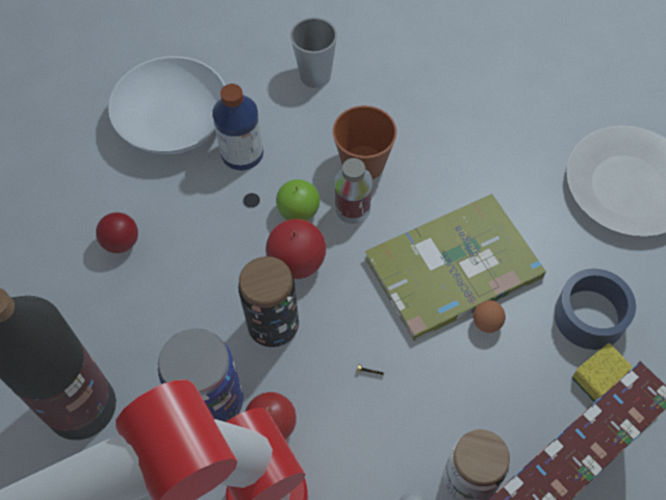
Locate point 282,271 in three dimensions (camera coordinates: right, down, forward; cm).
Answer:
(-6.0, 2.6, 103.5)

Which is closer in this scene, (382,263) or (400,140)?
(382,263)

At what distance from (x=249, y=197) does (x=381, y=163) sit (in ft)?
0.65

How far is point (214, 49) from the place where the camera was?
1.38 metres

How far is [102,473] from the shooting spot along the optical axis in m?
0.71

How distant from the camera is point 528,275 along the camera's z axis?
1.16 meters

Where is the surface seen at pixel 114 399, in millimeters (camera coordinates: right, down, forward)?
(-275, 188, 1097)

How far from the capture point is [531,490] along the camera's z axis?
0.84 metres

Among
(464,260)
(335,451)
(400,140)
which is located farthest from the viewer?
(400,140)

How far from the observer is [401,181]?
1.26 meters

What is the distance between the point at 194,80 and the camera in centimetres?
132.6

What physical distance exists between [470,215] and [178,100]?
0.48 meters

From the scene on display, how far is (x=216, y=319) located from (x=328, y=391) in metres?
0.18

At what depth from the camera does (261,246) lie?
1207mm

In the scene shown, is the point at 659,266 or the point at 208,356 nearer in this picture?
the point at 208,356

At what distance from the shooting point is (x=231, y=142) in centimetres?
120.7

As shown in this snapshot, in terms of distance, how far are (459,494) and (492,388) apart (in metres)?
0.16
